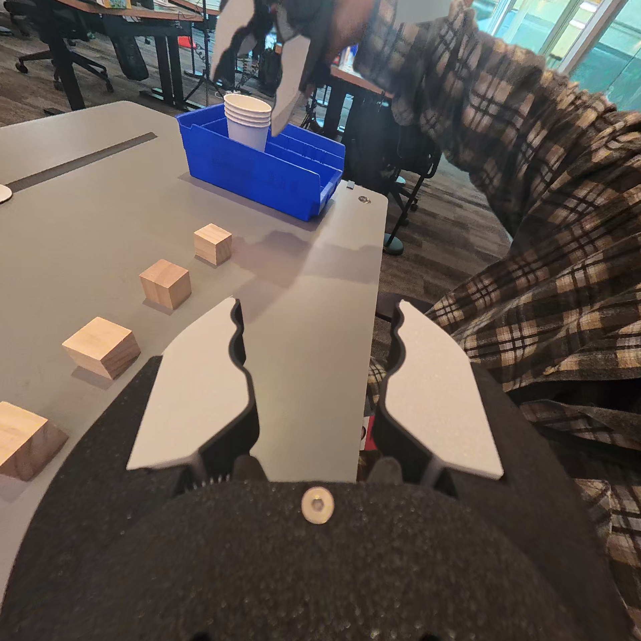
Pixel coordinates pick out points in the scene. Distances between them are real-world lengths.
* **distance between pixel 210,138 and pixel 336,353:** 44.9 cm.
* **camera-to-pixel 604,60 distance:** 274.8 cm.
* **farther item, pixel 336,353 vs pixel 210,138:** Pixel 210,138.
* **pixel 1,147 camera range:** 46.1 cm.
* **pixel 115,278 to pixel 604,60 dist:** 474.8 cm.
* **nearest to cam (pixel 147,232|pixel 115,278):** Pixel 115,278.
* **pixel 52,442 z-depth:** 21.9 cm.
